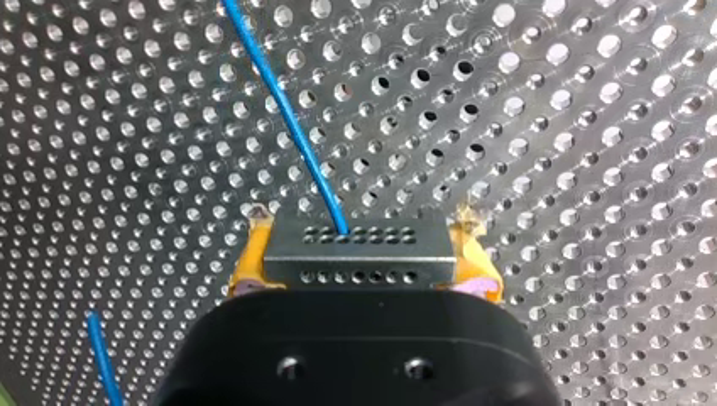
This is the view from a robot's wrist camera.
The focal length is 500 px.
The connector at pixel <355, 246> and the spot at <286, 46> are 16 cm apart.
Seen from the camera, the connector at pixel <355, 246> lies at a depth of 12 cm.
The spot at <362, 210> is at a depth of 28 cm.
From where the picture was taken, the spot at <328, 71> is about 25 cm away.
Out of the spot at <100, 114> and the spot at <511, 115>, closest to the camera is the spot at <511, 115>.
